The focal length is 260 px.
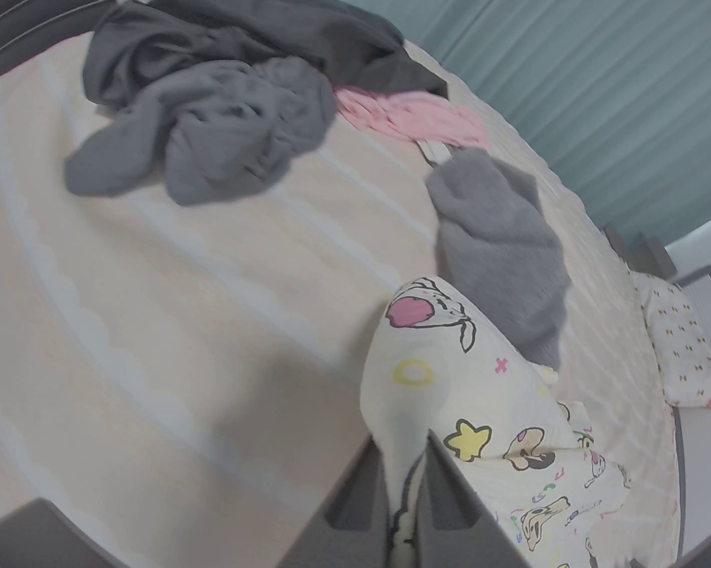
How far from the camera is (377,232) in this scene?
218 millimetres

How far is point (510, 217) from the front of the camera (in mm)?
207

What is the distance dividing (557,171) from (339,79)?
140.2cm

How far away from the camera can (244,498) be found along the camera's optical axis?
100mm

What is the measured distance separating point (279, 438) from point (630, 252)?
6.352 ft

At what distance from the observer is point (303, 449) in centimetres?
12.3

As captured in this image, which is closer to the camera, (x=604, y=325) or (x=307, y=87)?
(x=307, y=87)

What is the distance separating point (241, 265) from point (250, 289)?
0.054ft

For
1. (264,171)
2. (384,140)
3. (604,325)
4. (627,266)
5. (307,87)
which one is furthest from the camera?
(627,266)

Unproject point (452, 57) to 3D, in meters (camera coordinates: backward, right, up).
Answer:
(-0.908, 0.396, 1.044)

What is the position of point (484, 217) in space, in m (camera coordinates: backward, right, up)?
(-0.214, 0.115, 0.062)

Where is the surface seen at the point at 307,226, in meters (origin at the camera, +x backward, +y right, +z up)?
(-0.191, -0.036, 0.042)

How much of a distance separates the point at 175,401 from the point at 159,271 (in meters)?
0.072

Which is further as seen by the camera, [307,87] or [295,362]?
[307,87]

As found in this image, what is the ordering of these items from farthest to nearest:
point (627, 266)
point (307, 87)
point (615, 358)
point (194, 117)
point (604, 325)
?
point (627, 266) > point (604, 325) > point (615, 358) > point (307, 87) > point (194, 117)

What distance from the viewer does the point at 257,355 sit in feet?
0.451

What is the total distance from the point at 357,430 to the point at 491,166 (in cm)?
29.1

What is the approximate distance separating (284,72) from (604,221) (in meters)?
1.789

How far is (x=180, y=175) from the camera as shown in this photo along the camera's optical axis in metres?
0.148

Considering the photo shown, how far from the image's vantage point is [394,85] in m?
0.281

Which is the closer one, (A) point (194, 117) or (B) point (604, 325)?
(A) point (194, 117)

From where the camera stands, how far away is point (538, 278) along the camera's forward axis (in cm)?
15.8

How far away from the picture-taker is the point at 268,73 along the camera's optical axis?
0.189 metres
